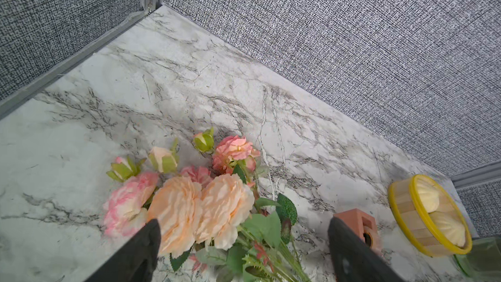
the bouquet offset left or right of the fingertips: Left: 1.9 cm
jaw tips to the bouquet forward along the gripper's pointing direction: 6.4 cm
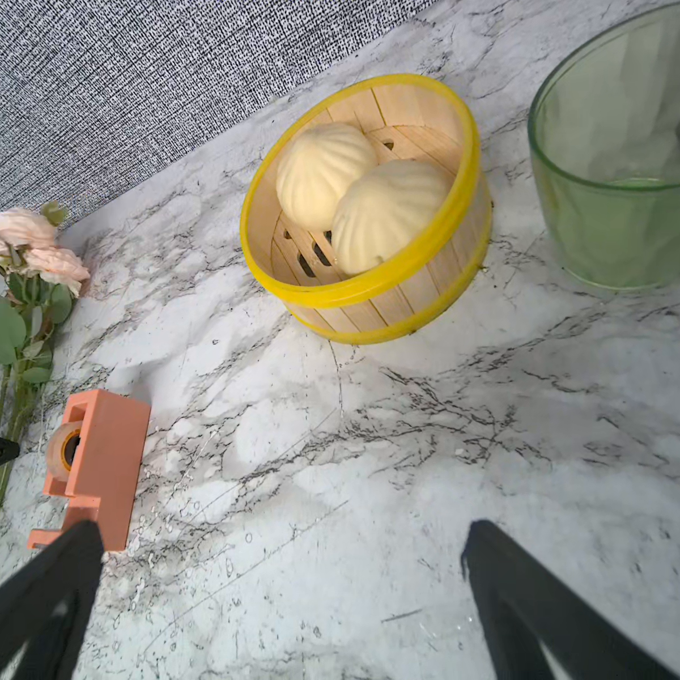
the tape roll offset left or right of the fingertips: Left: 18.1 cm
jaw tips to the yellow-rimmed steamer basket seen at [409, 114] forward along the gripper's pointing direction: 25.0 cm
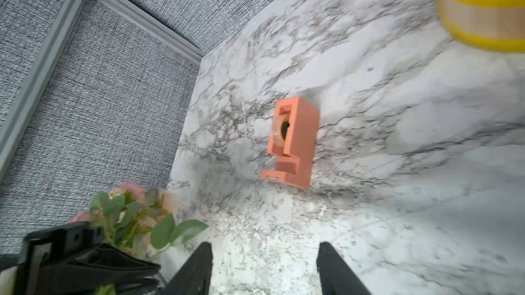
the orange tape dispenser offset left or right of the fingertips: Right: 3.4 cm
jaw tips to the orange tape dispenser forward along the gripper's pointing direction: 17.4 cm
